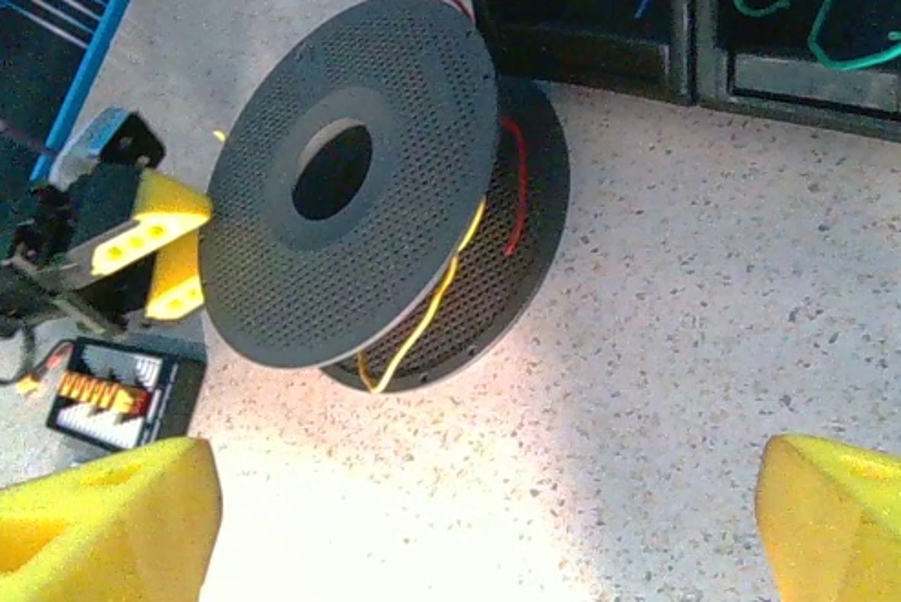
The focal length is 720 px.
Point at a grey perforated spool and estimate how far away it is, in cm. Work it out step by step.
Pixel: (300, 290)
Edges: (249, 357), (446, 6)
Span in pixels = sqrt((446 - 249)^2 + (357 - 6)^2) = 403 px
True span: about 18.8 cm
Distance from the camera = focal length * true span / span in pixels = 720 * 18.8 / 403 = 33.6 cm
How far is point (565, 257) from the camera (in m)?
0.338
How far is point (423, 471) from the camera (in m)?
0.339
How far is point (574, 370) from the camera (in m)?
0.314
